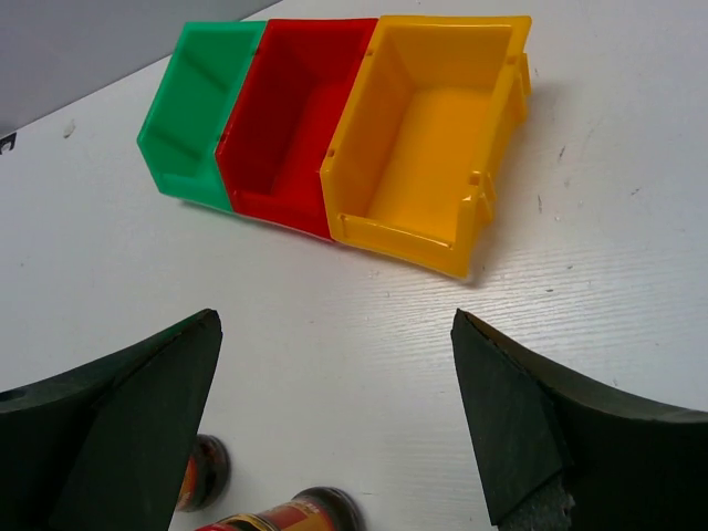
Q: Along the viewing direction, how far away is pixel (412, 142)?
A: 0.393 metres
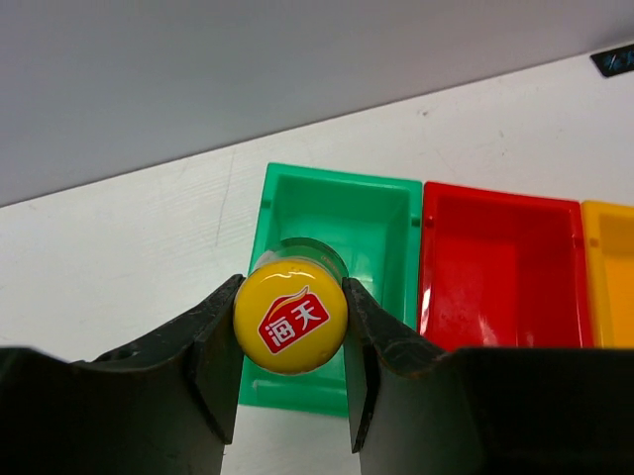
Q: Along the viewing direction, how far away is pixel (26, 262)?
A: 0.352 metres
